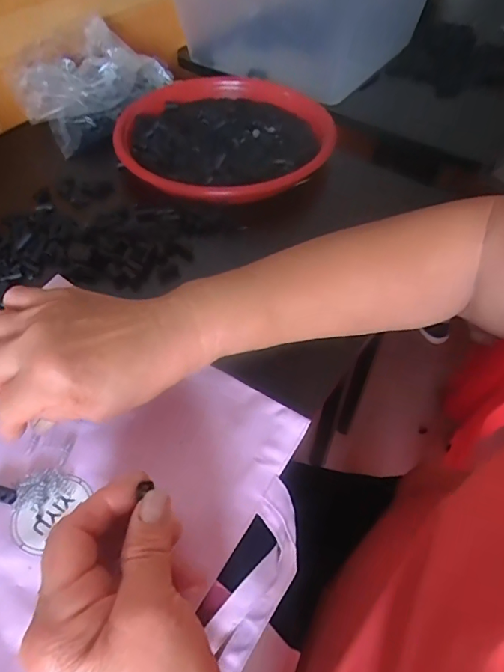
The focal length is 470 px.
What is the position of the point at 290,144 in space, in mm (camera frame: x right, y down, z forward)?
(43, -214, 527)

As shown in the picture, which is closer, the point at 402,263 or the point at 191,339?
the point at 191,339

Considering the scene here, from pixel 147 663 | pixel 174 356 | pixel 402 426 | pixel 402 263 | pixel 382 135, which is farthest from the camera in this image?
pixel 402 426

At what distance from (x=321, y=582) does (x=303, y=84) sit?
719 millimetres

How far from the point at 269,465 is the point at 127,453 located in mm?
94

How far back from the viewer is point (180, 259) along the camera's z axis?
1.416 ft

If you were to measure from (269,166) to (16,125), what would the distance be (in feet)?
0.989

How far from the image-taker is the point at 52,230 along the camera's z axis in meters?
0.439

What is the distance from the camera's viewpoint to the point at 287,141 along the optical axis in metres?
0.523

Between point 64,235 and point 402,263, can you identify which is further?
point 64,235

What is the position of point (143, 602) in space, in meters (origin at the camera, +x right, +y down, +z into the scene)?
(-0.045, 0.110, 0.196)

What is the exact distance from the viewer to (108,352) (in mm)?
258

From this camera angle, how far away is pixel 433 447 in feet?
3.772

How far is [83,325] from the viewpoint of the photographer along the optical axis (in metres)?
0.262

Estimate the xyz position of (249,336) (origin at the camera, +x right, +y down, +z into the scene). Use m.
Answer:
(-0.001, 0.000, 0.297)

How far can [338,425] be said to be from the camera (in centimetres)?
113.8

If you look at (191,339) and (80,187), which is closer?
(191,339)

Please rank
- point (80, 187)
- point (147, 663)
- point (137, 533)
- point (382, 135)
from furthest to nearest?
point (382, 135) > point (80, 187) > point (137, 533) > point (147, 663)

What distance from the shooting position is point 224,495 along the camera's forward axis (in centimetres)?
28.9

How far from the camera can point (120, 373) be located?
262 mm

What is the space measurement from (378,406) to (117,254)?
85.7 cm

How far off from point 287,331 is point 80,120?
1.252 feet

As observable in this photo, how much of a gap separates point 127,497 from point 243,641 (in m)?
0.177
